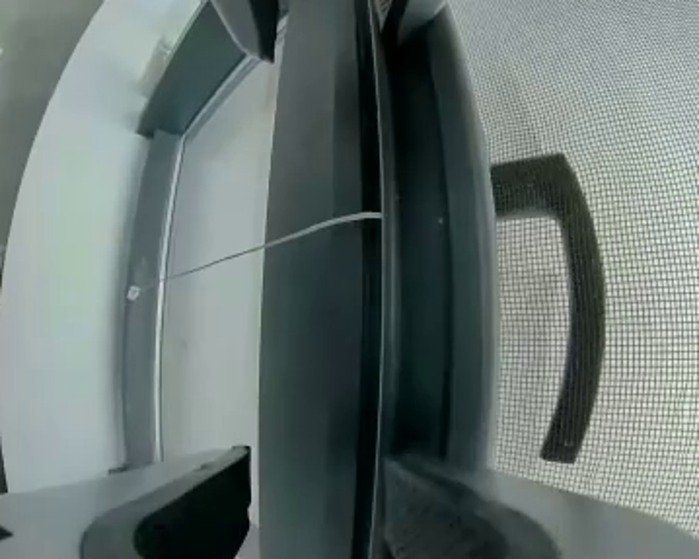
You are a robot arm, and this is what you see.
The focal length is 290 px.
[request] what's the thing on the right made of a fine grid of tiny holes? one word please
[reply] mesh
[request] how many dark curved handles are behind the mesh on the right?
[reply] there is one dark handle there.
[request] Is the spot at (115, 240) nearer to the point the photo was taken from than the bar near (330, 297)?
[reply] No.
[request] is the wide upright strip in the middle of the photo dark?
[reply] yes, it's dark grey
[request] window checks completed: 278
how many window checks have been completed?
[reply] 278 window checks have been completed.
